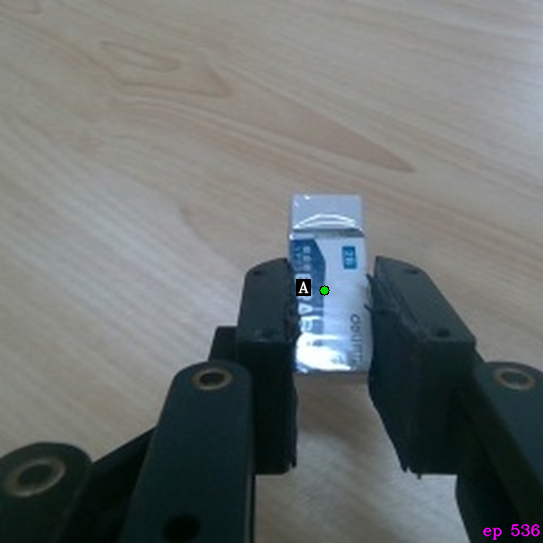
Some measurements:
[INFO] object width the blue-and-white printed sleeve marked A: 1.3 centimeters
